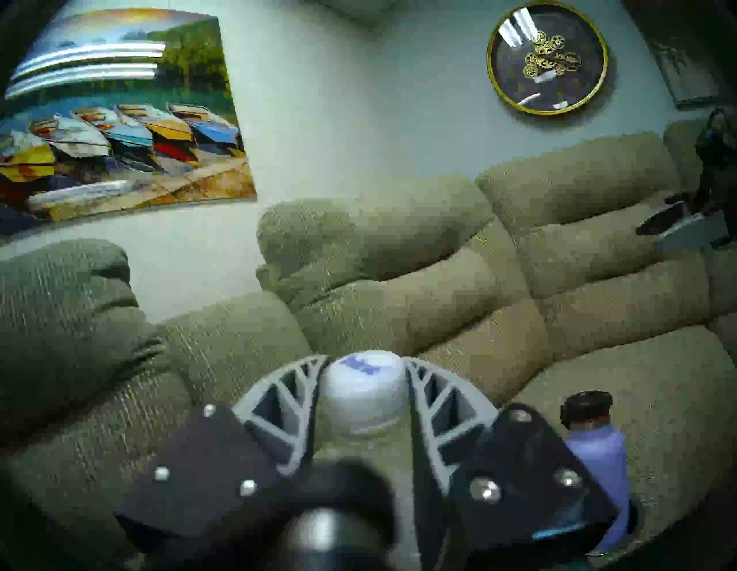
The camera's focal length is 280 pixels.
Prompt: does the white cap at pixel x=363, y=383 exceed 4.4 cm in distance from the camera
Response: Yes.

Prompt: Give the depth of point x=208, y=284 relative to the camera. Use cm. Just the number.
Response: 80.4

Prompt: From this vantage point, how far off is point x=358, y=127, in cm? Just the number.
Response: 139.8

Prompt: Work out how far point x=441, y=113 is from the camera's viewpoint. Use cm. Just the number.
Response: 148.3

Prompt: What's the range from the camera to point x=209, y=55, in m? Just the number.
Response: 0.858

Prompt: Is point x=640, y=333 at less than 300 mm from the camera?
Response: No.

